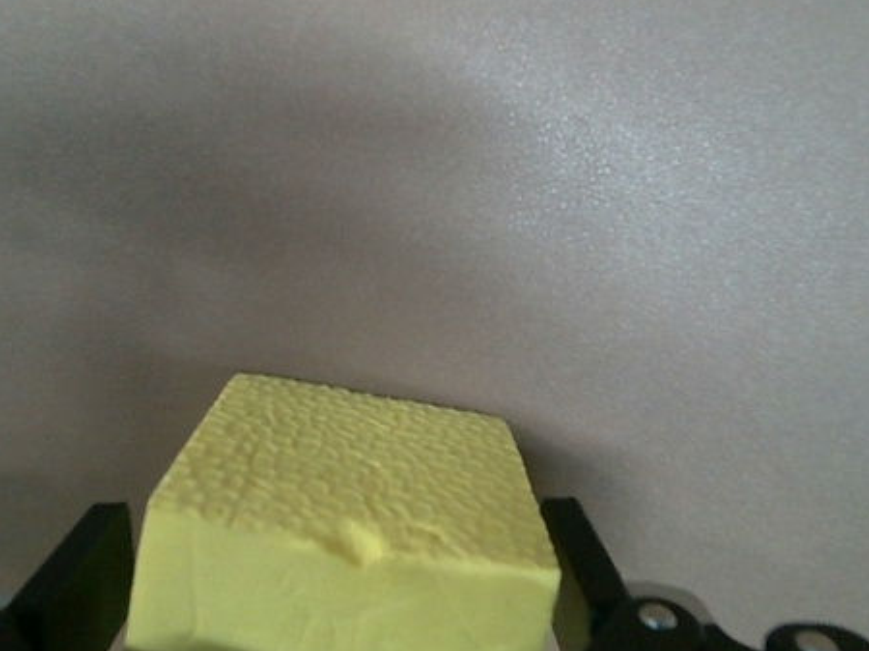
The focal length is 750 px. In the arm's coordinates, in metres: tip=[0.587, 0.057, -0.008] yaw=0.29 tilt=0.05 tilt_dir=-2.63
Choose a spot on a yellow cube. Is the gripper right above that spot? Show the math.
Yellow cube: pixel (346, 547)
Spot straight below the gripper: (337, 514)
Error right in the picture ≈ 0.007 m
Error up in the picture ≈ 0.025 m (measured in the arm's xy plane; from this camera angle, the point appears below the landing spot)
Picture right, in the arm's axes = (cos(yaw), sin(yaw)) = (cos(0.29), sin(0.29)) = (0.958, 0.286)
Picture up, in the arm's axes = (-sin(yaw), cos(yaw)) = (-0.286, 0.958)
Move = error right · picture right + error up · picture up = 0.007 · (0.958, 0.286) + 0.025 · (-0.286, 0.958) = (0.000, 0.026) m
Goal = tip + move = (0.587, 0.057) + (0.000, 0.026) = (0.587, 0.083) m
Distance to move = √(0.000² + 0.026²) = 0.026 m
Lined up (within 0.02 m)? 0.026 ≥ 0.02, so no
